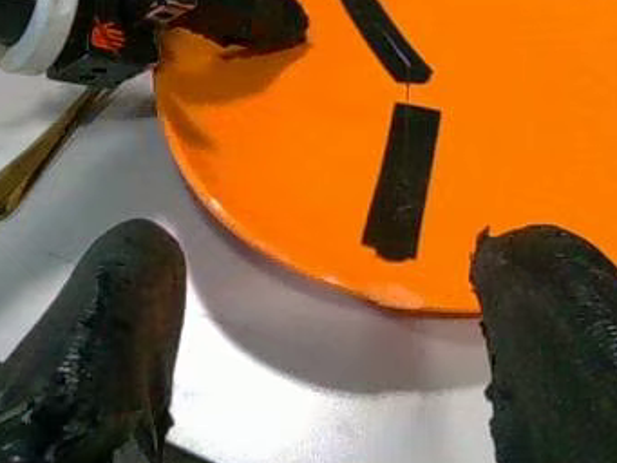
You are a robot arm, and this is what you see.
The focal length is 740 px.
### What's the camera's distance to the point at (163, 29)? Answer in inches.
Approx. 10.9 in.

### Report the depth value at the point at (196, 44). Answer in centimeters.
Approx. 29.9 cm.

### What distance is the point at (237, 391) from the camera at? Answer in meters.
Approx. 0.240 m.

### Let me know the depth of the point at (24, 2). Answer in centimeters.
Approx. 23.2 cm.

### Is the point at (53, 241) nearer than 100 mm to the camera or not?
No.

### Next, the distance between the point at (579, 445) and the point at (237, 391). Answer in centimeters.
Approx. 18.0 cm.

